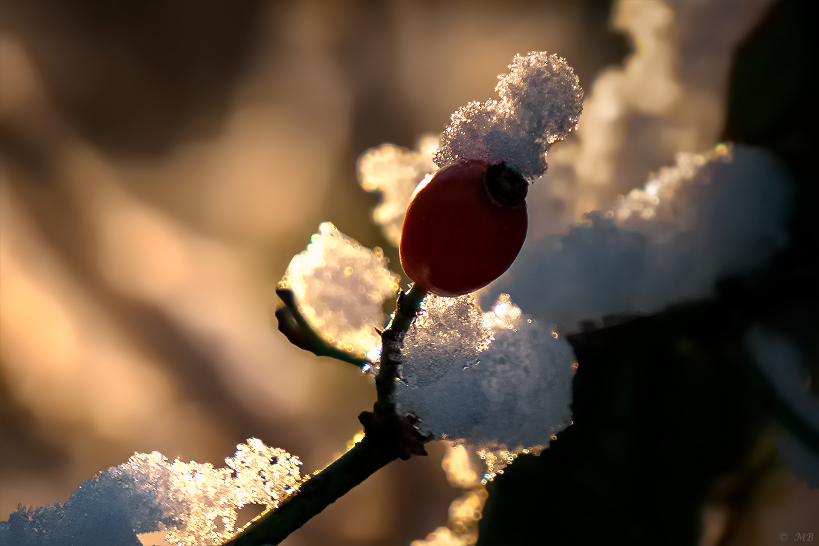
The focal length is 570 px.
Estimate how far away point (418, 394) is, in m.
0.07
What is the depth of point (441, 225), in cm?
6.2
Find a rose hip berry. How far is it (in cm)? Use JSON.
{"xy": [463, 227], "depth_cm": 6.2}
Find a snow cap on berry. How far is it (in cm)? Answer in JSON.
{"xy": [517, 117], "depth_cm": 6.0}
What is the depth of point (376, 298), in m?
0.09
